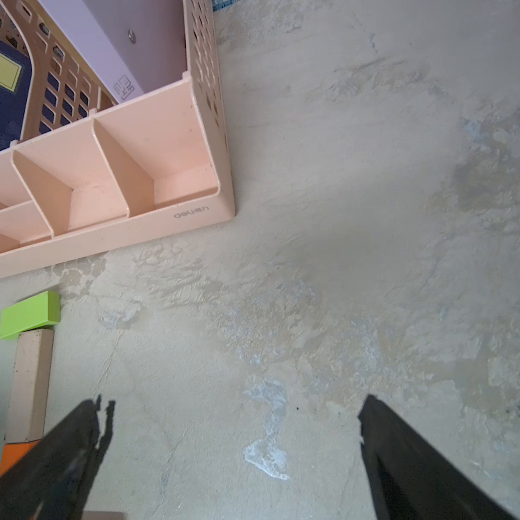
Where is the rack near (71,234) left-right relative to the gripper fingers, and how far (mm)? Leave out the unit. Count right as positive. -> -145
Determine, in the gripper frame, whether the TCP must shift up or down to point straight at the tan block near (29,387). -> down
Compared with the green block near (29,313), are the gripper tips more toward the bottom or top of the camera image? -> Bottom.
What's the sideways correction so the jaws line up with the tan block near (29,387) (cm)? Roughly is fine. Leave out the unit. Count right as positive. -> -18
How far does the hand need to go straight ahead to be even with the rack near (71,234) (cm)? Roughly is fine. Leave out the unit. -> 18
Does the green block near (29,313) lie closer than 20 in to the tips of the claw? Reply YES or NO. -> YES.
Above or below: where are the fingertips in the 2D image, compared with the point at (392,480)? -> Above.
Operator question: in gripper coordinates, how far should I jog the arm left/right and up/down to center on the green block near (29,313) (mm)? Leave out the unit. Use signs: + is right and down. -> [-202, 89]
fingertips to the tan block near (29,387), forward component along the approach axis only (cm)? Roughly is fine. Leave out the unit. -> 13
